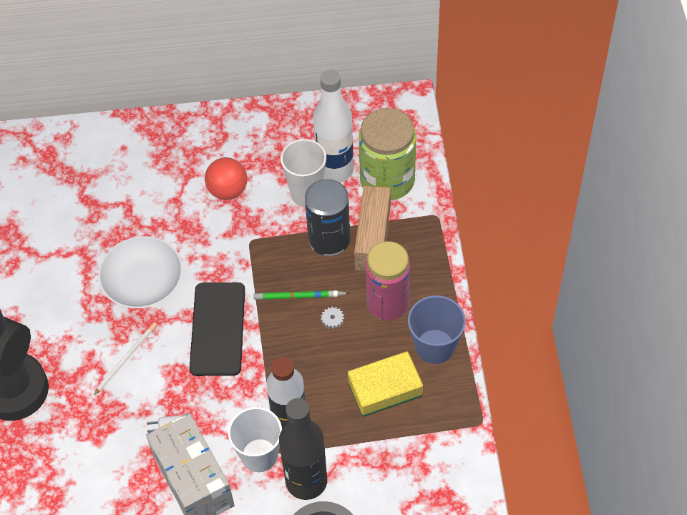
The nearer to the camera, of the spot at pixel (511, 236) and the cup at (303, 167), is the cup at (303, 167).
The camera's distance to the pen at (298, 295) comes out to 2.1 metres.
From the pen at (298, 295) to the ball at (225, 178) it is 0.2 metres.
